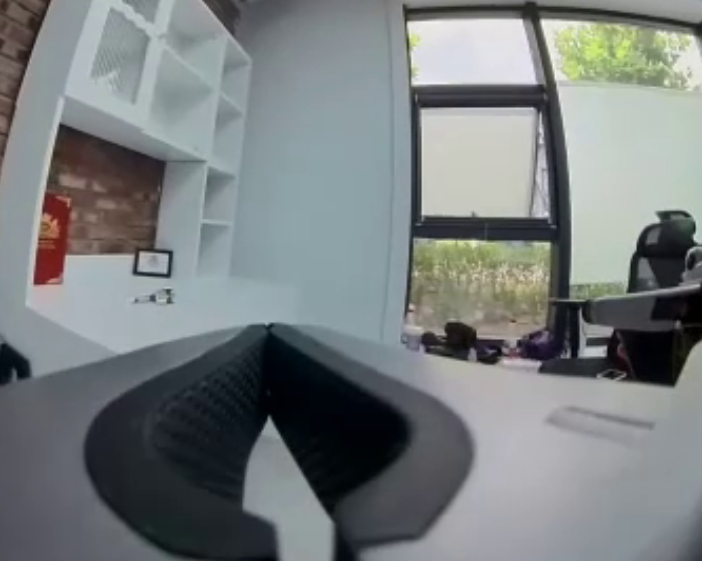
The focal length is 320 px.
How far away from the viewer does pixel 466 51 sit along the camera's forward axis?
1.829 meters

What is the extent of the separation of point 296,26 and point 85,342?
203.4cm

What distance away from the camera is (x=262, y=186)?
167.0 centimetres

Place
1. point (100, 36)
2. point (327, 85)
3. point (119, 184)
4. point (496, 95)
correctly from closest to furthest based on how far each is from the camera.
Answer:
point (100, 36) → point (119, 184) → point (327, 85) → point (496, 95)

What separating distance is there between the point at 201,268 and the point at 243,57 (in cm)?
112.5

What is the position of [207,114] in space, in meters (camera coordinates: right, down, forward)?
(-0.587, -0.673, 1.099)

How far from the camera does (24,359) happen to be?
0.523 m

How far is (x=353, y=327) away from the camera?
1.738 metres

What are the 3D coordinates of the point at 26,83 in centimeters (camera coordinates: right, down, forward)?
(-86.9, -47.1, 45.3)

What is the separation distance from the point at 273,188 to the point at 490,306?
1.539 meters

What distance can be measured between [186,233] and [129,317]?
0.617 meters

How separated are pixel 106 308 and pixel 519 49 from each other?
2714mm

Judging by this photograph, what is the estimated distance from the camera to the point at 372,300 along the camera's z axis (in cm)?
171.9

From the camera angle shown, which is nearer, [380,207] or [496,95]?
[380,207]

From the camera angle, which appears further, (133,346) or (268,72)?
(268,72)

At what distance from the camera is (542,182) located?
1.996 metres

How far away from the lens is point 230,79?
1342mm

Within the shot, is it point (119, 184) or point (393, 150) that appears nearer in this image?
point (119, 184)

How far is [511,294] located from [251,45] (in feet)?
7.646

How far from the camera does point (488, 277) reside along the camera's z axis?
6.832ft

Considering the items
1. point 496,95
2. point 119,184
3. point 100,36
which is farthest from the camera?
point 496,95

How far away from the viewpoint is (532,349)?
5.778 ft

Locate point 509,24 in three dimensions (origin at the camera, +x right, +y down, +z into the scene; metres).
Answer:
(1.278, -1.701, 1.782)
